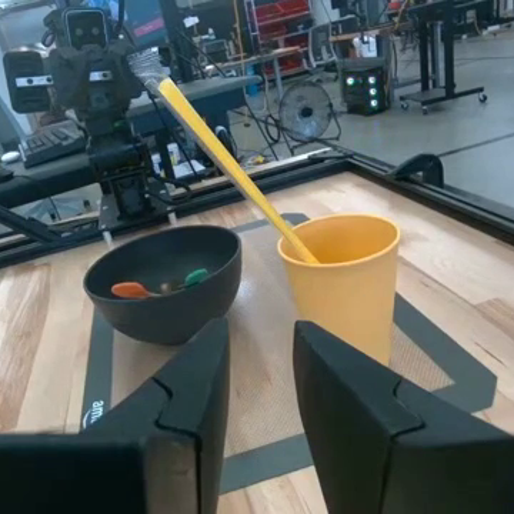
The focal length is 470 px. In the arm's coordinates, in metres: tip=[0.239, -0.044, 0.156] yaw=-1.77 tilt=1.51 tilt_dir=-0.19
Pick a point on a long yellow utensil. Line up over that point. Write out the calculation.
Long yellow utensil: at (174, 99)
Where the gripper would land: below the picture
Gap right in the picture: about -0.020 m
Gap up in the picture: about 0.113 m
Picture right, in the arm's axes = (cos(yaw), sin(yaw)) = (cos(-1.77), sin(-1.77)) = (-0.198, -0.980)
Picture up, in the arm's axes = (-sin(yaw), cos(yaw)) = (0.980, -0.198)
Move = gap right * picture right + gap up * picture up = -0.020 * (-0.198, -0.980) + 0.113 * (0.980, -0.198) = (0.115, -0.003) m
New position = tip + move = (0.239, -0.044) + (0.115, -0.003) = (0.354, -0.047) m
Length of the move = sqrt(0.115^2 + (-0.003)^2) = 0.115 m
Lined up already (within 0.02 m)? 0.115 >= 0.02, so no
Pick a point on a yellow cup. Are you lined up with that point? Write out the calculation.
Yellow cup: at (341, 287)
Where the gripper would land: below the picture
Gap right in the picture: about 0.049 m
Gap up in the picture: about 0.162 m
Picture right, in the arm's axes = (cos(yaw), sin(yaw)) = (cos(-1.77), sin(-1.77)) = (-0.198, -0.980)
Picture up, in the arm's axes = (-sin(yaw), cos(yaw)) = (0.980, -0.198)
Move = gap right * picture right + gap up * picture up = 0.049 * (-0.198, -0.980) + 0.162 * (0.980, -0.198) = (0.149, -0.080) m
New position = tip + move = (0.239, -0.044) + (0.149, -0.080) = (0.388, -0.124) m
Length of the move = sqrt(0.149^2 + (-0.080)^2) = 0.169 m
Lined up (within 0.02 m)? 0.169 >= 0.02, so no
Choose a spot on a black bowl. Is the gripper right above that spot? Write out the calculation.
Black bowl: at (162, 320)
Where the gripper would land: below the picture
Gap right in the picture: about -0.084 m
Gap up in the picture: about 0.228 m
Picture right, in the arm's axes = (cos(yaw), sin(yaw)) = (cos(-1.77), sin(-1.77)) = (-0.198, -0.980)
Picture up, in the arm's axes = (-sin(yaw), cos(yaw)) = (0.980, -0.198)
Move = gap right * picture right + gap up * picture up = -0.084 * (-0.198, -0.980) + 0.228 * (0.980, -0.198) = (0.240, 0.037) m
New position = tip + move = (0.239, -0.044) + (0.240, 0.037) = (0.479, -0.007) m
Length of the move = sqrt(0.240^2 + 0.037^2) = 0.243 m
Lined up (within 0.02 m)? 0.243 >= 0.02, so no
